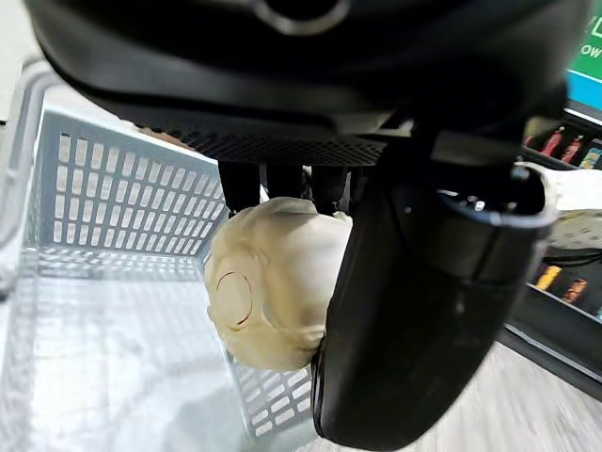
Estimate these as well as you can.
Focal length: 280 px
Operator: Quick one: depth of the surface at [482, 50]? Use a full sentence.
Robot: Measured from the camera, the surface at [482, 50] is 4.6 cm away.
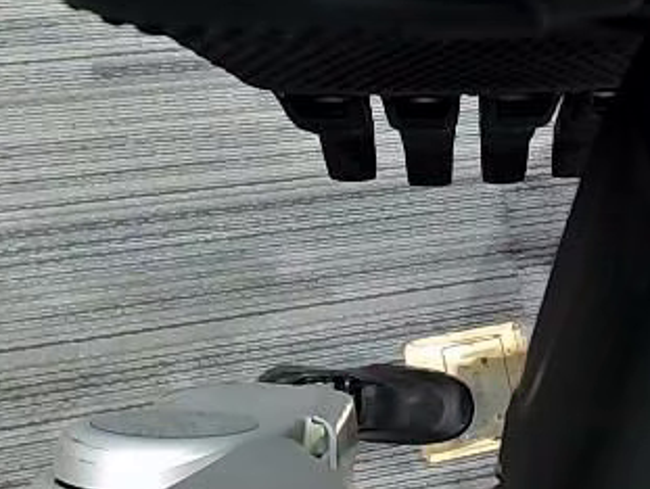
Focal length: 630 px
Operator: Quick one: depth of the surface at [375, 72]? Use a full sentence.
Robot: Measured from the camera, the surface at [375, 72] is 8.1 cm away.
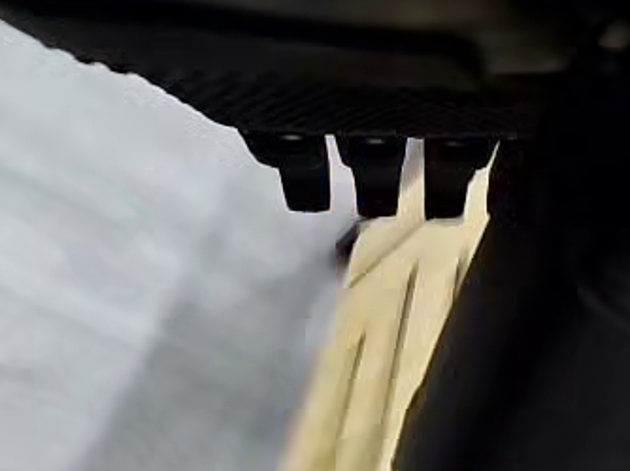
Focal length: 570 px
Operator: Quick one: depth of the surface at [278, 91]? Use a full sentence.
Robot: Measured from the camera, the surface at [278, 91] is 7.3 cm away.
